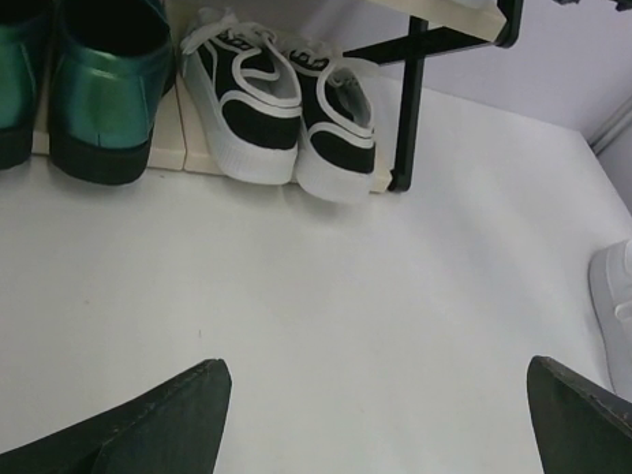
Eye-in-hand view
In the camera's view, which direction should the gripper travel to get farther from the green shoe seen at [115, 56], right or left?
Right.

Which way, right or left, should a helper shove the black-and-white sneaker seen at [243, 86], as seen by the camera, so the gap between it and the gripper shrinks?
Right.

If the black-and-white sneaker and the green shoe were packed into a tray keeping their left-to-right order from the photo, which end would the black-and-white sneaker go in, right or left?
Right.

